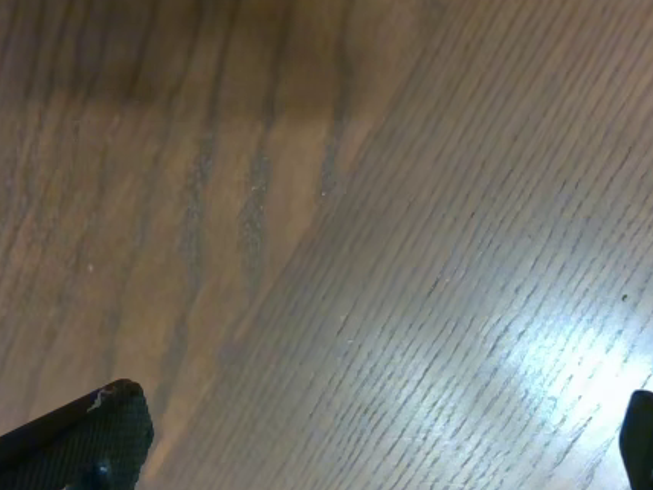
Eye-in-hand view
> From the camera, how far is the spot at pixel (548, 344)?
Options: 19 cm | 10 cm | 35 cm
19 cm
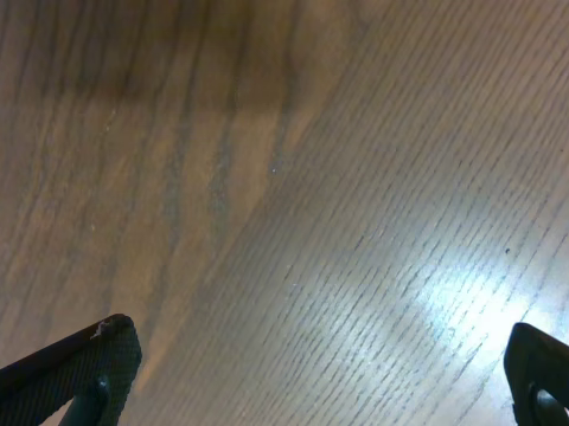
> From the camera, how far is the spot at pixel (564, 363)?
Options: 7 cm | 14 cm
7 cm
